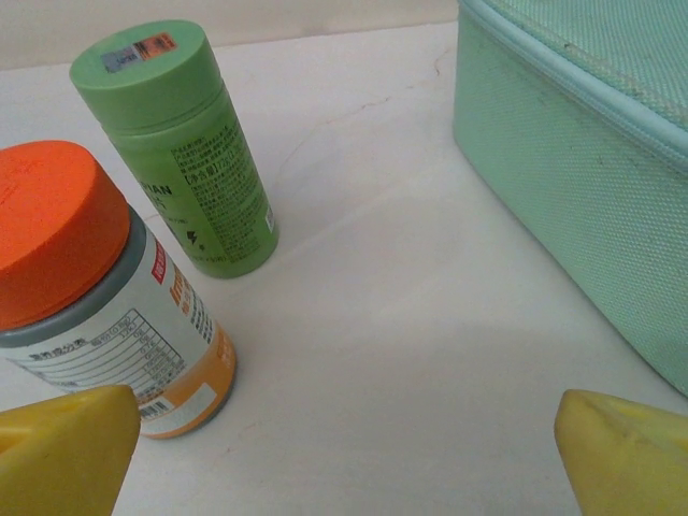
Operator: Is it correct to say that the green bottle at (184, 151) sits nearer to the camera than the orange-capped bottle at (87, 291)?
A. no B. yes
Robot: A.
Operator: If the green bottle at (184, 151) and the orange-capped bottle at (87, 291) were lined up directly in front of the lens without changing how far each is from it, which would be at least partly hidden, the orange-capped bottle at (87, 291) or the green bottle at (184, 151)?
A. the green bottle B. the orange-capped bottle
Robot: A.
